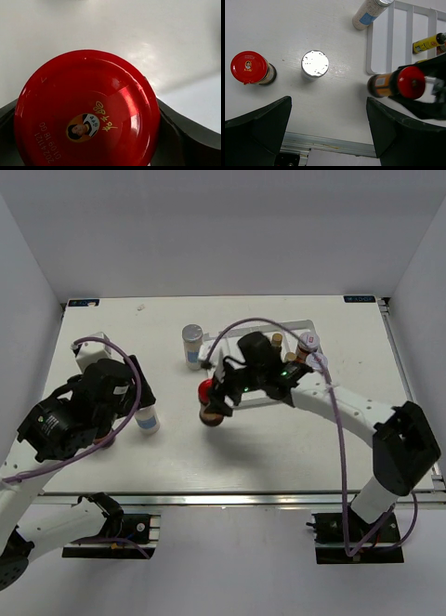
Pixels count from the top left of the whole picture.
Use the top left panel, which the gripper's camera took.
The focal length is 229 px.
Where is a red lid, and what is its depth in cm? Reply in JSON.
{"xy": [87, 103], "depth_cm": 9.7}
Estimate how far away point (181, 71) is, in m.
0.312
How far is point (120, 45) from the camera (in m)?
0.318
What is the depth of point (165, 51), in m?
0.316
